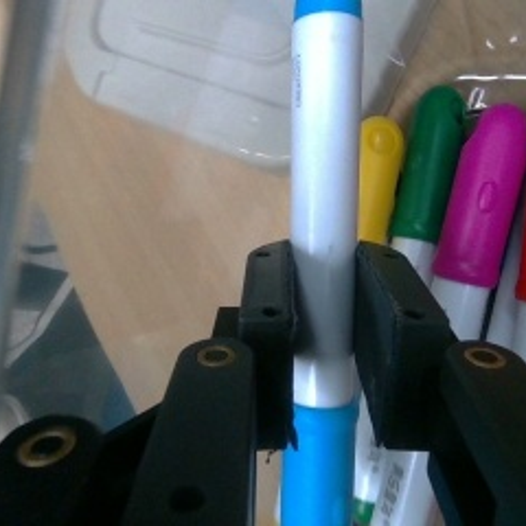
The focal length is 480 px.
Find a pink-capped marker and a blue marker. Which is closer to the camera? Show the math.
Pink-capped marker: pixel (494, 154), depth ≈ 12.8 cm
Blue marker: pixel (325, 465), depth ≈ 9.9 cm
Compare the depths: 9.9 < 12.8
Closer to the camera: blue marker
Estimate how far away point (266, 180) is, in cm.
19.2
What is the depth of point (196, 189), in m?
0.21
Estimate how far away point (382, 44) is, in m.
0.17
